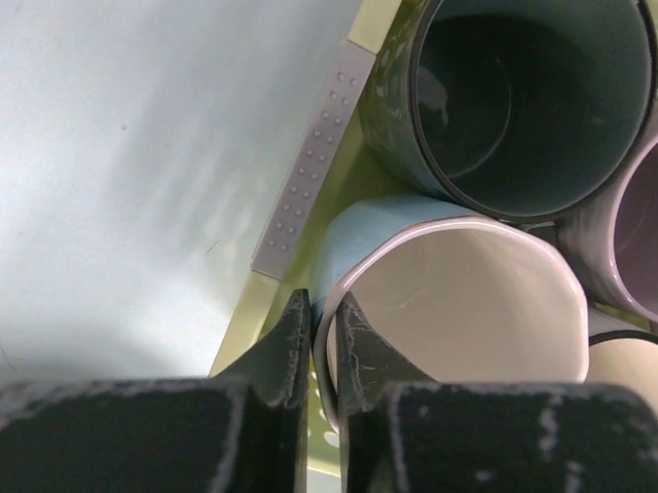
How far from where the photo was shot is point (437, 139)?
227 mm

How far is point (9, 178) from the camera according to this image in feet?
0.664

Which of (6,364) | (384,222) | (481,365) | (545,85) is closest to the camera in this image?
(384,222)

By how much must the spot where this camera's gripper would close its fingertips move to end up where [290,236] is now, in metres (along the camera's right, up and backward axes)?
(-0.013, 0.022, 0.002)

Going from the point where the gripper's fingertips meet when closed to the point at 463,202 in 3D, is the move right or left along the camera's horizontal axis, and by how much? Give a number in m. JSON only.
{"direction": "right", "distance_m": 0.045}

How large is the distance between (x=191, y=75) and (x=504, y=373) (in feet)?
0.607

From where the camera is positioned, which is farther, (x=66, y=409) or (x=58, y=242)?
(x=58, y=242)

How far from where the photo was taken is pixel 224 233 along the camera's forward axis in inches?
8.87

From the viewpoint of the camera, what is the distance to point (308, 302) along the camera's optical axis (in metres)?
0.129

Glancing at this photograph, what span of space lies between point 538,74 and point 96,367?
0.849 ft

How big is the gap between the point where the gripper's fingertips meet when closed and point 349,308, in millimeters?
29

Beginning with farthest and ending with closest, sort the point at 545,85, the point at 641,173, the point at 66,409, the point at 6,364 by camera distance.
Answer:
the point at 641,173
the point at 6,364
the point at 545,85
the point at 66,409

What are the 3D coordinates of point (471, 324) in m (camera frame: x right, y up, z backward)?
(0.055, -0.030, -0.170)

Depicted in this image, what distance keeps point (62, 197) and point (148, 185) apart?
4.0cm

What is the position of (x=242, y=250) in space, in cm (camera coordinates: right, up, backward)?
(-4.5, -0.2, -22.9)

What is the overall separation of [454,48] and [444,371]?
155mm

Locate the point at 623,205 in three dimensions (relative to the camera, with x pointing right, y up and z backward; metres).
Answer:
(0.170, 0.023, -0.251)

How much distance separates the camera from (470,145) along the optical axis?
9.01 inches

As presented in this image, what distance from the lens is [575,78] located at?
0.576 ft

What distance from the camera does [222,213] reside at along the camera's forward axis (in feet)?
0.731

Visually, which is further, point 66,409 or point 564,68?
point 564,68

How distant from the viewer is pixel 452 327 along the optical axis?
17.5cm

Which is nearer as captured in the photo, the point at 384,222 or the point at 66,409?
the point at 66,409

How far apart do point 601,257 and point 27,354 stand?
269 millimetres

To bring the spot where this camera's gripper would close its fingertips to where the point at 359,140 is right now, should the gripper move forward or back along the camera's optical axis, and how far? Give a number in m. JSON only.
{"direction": "forward", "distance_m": 0.074}

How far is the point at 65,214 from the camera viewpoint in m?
0.210

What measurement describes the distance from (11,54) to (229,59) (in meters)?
0.093
